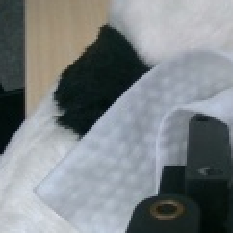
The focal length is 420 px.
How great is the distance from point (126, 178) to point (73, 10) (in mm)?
248

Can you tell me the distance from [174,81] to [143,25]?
0.107 ft

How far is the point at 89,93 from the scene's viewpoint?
0.456 ft

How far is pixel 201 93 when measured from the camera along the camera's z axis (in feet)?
0.371

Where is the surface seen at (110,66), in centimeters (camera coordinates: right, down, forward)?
(-0.1, -1.7, 14.1)

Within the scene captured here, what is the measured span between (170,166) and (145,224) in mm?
25

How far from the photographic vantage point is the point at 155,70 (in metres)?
0.115

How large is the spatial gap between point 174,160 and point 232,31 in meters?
0.040

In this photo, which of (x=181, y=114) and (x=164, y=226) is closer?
(x=164, y=226)

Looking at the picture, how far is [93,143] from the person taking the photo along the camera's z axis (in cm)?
11.7

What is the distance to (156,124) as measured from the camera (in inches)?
4.53

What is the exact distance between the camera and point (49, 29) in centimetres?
33.8

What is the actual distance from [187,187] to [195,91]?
0.144ft

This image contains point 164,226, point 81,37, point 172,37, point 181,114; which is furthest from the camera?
point 81,37

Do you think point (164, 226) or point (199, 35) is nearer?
point (164, 226)

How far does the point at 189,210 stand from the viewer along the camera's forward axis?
69mm

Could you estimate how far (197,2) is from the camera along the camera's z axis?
0.430ft

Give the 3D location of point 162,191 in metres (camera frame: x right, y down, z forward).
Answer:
(0.009, 0.015, 0.084)

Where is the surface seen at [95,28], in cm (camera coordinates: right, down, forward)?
(-1.5, -6.8, 32.7)

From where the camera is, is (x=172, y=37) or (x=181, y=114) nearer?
(x=181, y=114)

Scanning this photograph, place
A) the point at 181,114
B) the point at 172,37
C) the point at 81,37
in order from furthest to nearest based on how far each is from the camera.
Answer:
the point at 81,37 → the point at 172,37 → the point at 181,114

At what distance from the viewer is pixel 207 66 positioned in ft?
0.363
